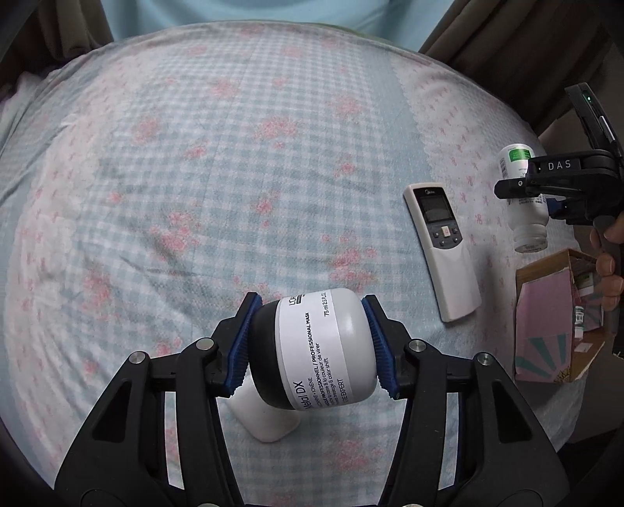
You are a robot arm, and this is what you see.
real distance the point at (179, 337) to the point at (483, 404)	8.0 in.
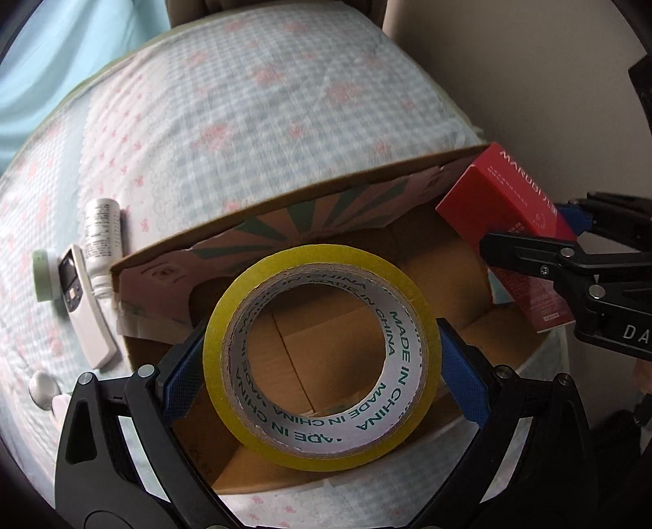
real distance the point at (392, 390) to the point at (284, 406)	5.7 in.
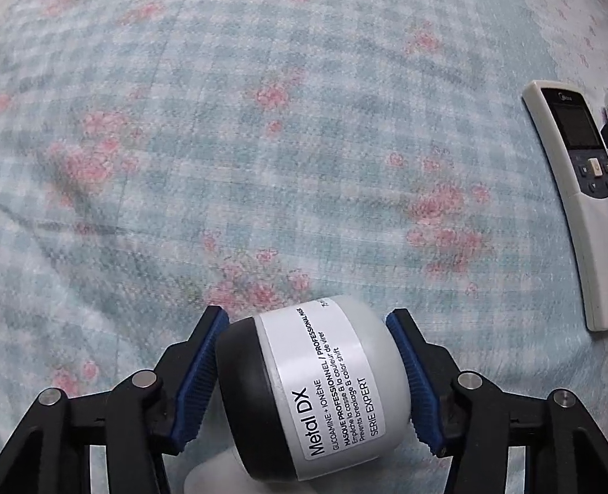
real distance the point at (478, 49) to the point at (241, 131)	6.2 in.
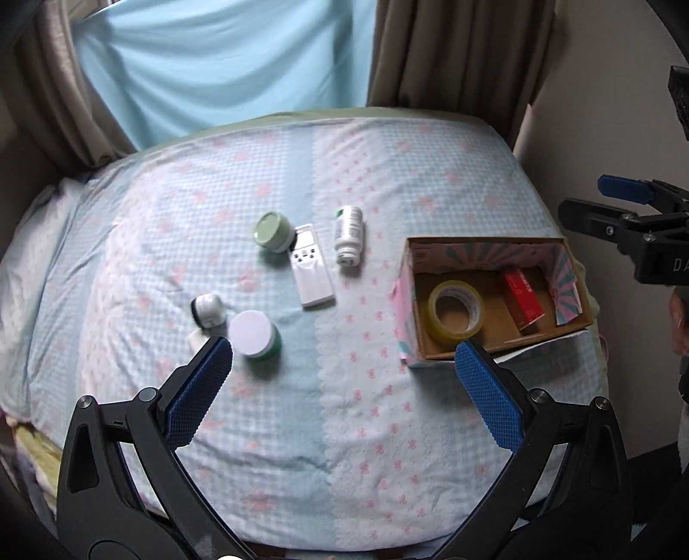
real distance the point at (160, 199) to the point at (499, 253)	30.9 in.
